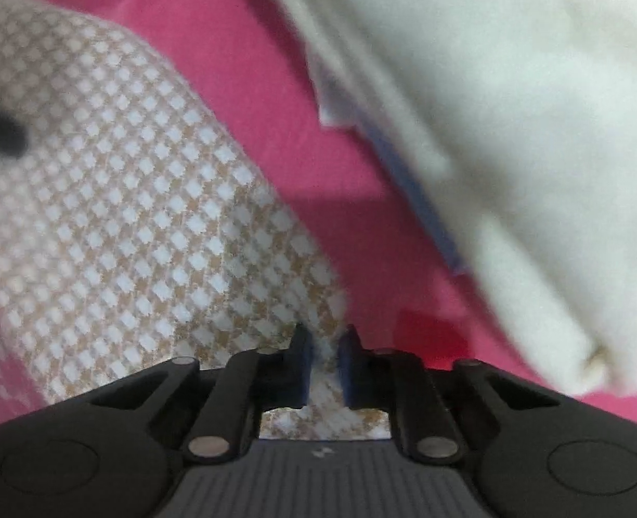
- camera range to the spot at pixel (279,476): 5.3 cm
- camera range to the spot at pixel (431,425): 6.5 cm
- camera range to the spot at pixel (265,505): 4.7 cm
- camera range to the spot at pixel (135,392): 7.4 cm
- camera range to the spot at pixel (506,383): 7.6 cm
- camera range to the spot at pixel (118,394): 7.2 cm
